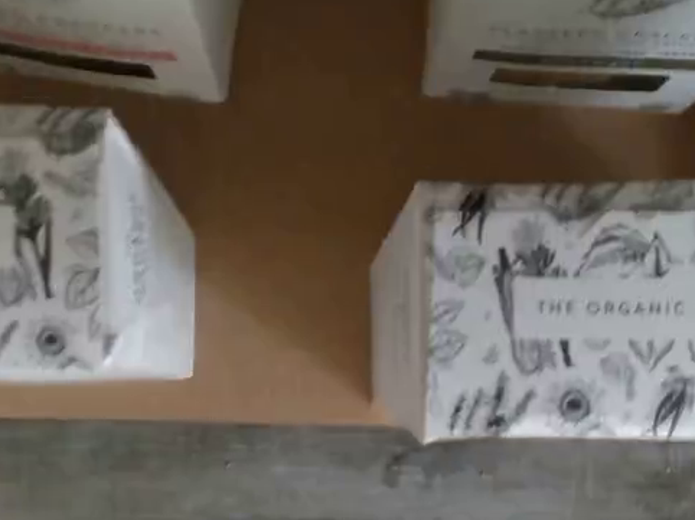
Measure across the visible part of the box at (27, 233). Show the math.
Real span ~ 6.5 cm
Edge pixels: (27, 107), (27, 379)
Span in pixels = 379 - 107 = 272 px
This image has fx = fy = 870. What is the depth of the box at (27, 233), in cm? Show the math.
Depth = focal length * real span / span in pixels = 870 * 6.5 / 272 = 20.8 cm
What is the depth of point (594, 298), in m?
0.208
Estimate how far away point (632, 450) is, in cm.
46.5
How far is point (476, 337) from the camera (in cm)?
20.7
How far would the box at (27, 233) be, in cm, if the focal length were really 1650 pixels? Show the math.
Depth = focal length * real span / span in pixels = 1650 * 6.5 / 272 = 39.4 cm
